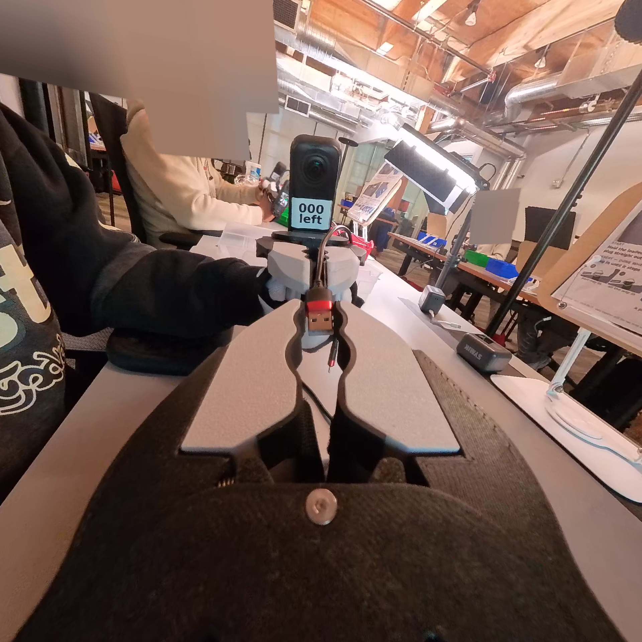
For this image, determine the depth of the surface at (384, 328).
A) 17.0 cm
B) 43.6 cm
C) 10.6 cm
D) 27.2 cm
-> C)
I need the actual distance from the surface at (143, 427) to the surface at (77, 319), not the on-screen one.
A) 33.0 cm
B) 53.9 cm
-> A)
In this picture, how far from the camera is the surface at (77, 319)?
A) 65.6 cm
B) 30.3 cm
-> B)
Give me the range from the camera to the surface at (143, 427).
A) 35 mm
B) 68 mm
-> B)
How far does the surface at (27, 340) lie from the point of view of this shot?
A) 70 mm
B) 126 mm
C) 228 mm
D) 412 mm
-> C)
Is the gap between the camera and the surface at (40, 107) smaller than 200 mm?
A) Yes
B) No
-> B)
